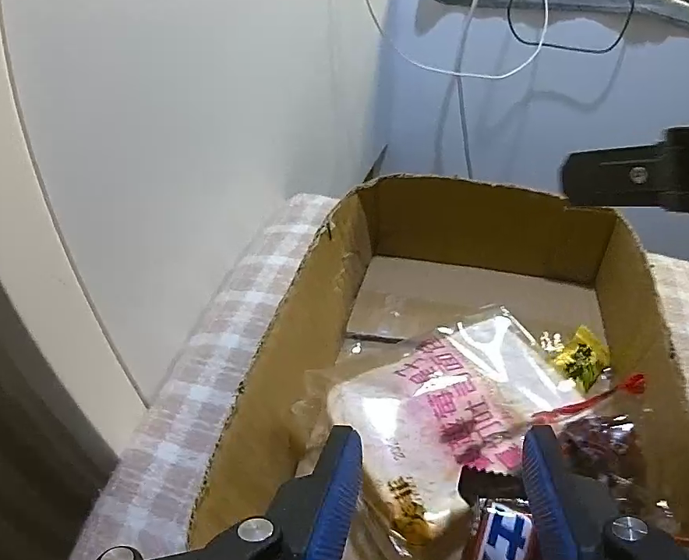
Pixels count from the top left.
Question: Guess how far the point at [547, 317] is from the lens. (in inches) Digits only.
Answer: 10.8

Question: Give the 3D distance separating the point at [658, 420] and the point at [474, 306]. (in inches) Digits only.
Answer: 5.5

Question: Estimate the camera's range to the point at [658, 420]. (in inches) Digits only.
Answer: 6.6

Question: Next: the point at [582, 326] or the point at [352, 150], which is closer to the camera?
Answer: point at [582, 326]

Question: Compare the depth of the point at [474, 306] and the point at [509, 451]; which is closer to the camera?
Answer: point at [509, 451]

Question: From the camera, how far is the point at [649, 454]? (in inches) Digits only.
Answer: 6.6

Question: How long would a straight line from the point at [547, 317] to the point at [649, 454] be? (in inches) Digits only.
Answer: 4.7

